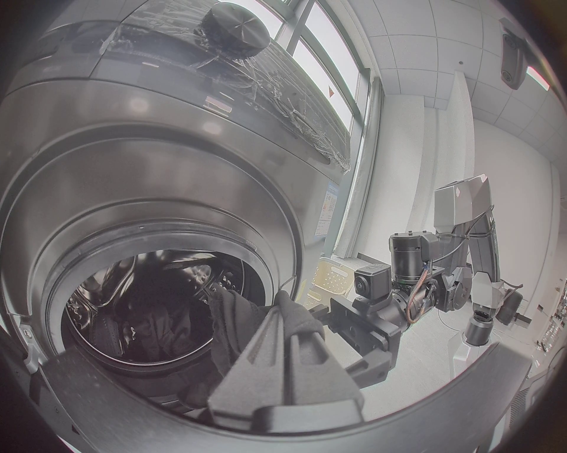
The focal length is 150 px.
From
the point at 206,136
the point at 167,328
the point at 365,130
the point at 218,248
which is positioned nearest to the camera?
the point at 206,136

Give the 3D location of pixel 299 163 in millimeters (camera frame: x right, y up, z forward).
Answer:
(21, 80, 183)

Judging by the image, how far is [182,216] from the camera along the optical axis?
0.372 ft

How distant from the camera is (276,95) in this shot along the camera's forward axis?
0.12m

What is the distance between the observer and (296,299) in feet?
1.03

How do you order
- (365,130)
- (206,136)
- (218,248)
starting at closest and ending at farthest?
(206,136) → (218,248) → (365,130)

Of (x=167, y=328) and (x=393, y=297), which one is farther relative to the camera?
(x=167, y=328)

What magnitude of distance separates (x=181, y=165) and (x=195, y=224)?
0.05m

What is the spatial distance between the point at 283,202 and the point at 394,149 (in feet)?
8.37

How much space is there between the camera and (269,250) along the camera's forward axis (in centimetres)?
21.3

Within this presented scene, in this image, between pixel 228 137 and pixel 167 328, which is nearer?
pixel 228 137

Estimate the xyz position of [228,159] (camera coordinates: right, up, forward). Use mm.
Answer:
(-47, 58, 122)

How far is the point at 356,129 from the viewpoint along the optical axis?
171.0cm

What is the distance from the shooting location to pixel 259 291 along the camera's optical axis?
0.24 metres

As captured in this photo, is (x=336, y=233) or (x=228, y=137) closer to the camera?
(x=228, y=137)

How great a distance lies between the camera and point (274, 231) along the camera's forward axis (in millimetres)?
206

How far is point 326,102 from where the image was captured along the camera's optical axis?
192 millimetres

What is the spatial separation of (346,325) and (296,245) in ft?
0.46

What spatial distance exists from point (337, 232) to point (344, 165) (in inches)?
69.78

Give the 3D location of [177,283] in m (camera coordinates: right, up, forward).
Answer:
(-0.319, -0.172, 0.390)

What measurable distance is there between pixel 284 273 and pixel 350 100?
2.10 meters

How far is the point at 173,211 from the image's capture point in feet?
0.35

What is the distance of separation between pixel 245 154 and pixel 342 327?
0.21 metres
